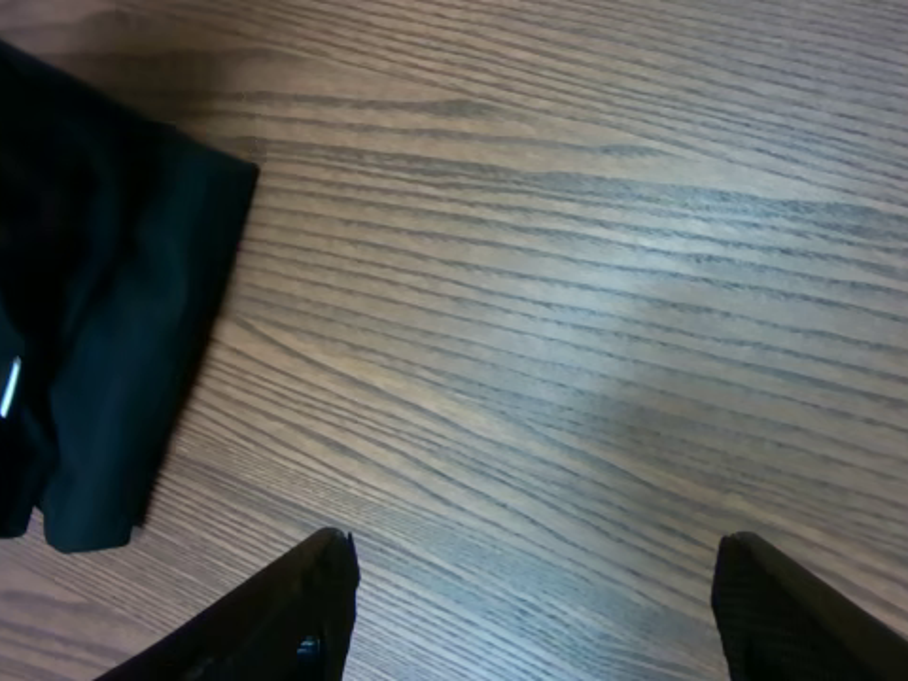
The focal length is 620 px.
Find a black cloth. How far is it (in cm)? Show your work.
Location: (91, 207)
Opposite edges: (95, 93), (95, 547)
Apparent span = 547 - 93 = 454 px
True span ≈ 20.3 cm
Depth = focal length · true span / apparent span = 620 · 20.3 / 454 = 27.7 cm
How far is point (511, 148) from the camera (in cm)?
25.2
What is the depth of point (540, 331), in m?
0.252
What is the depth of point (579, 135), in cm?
24.6
